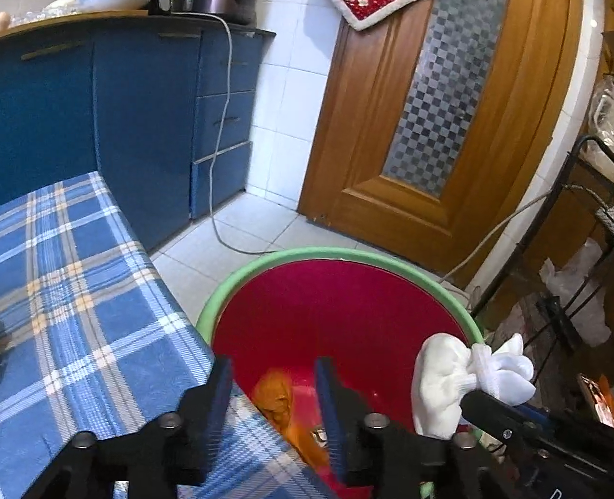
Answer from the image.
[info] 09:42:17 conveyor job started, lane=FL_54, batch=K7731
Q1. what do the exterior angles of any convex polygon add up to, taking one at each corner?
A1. they always add up to 360 degrees.

Q2. What's the difference between how far point 192,208 is and how far point 39,213 is from the camera (inches)? Round it. Answer in a sentence.
A2. Measured from the camera, point 192,208 sits behind point 39,213 by 34 inches.

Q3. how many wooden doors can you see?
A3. there is one wooden door.

Q4. Is point 263,424 in excess of 2 inches from the lens? (yes/no)
A4. Yes.

Q5. nearer the camera? the wooden door near 428,102 or the blue plaid table near 90,295
Answer in a sentence.
A5. From the camera's viewpoint, the closer of the wooden door near 428,102 and the blue plaid table near 90,295 is the blue plaid table.

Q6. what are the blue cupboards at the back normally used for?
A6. storing kitchen things

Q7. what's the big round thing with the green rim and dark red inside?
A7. it looks like a large plastic tub or basin.

Q8. how far away is point 319,99 from the camera in this shot
Use inches. Round it. Tell me briefly.
A8. Point 319,99 sits 43 inches from the camera.

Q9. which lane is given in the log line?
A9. FL_54

